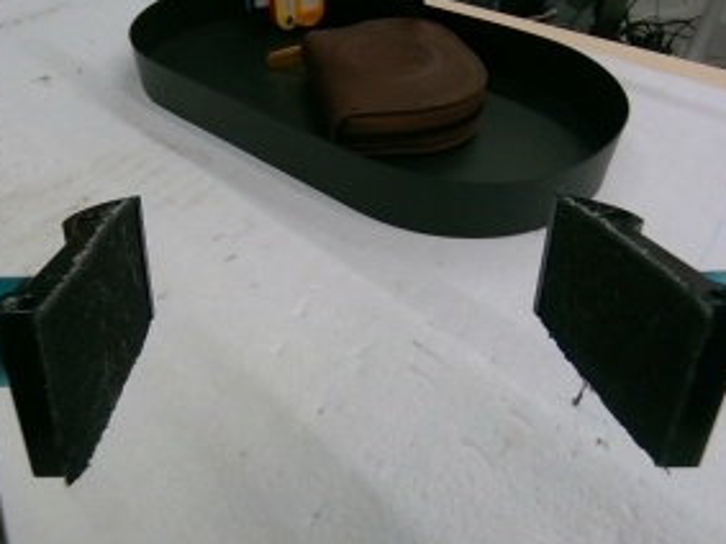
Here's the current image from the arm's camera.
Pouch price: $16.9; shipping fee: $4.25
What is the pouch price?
$16.9
Work out which of the brown pouch @ column 406, row 80 and the spot at pixel column 34, row 229 is closer to the camera. Answer in JSON.
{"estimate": "spot at pixel column 34, row 229"}
Work out how far the black oval tray @ column 540, row 191 is from the camera's viewpoint. Measure in mm. Roughly is fine. Answer in JSON.
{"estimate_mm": 231}
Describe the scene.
A dark oval tray sits on a white, slightly marked surface, with a brown zip pouch and a yellow and orange item inside it. Two black gripper fingers are spread open in the foreground. Some dark cables are visible in the background at the top right.
What distance separates the spot at pixel column 32, row 365 from the brown pouch @ column 406, row 80 (mm)? Roughly is fine. Answer in JSON.
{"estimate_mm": 246}
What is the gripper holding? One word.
Nothing
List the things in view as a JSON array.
["brown pouch", "black oval tray", "yellow and orange item", "gripper fingers", "white surface", "cables"]
